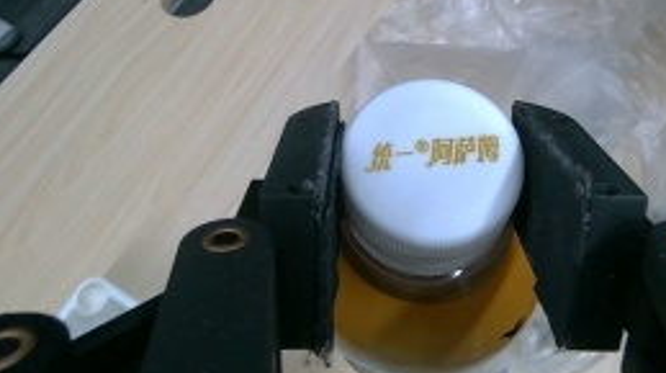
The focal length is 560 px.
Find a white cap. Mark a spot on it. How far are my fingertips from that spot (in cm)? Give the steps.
Where the fingertips would meet: at (425, 150), depth ≈ 11.4 cm
White cap: at (433, 147), depth ≈ 8.6 cm
Ahead = object depth − fingertip depth = 8.6 − 11.4 = -2.8 cm
Right of the fingertips ≈ -0.1 cm
Down from the fingertips ≈ -0.2 cm
Distance = √(ahead² + right² + down²) = √((-2.8)² + (-0.1)² + (-0.2)²) = 2.8 cm
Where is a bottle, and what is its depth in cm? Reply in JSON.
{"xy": [435, 299], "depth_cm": 9.1}
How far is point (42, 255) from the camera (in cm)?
38.5
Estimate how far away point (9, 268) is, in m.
0.383
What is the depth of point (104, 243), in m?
0.386
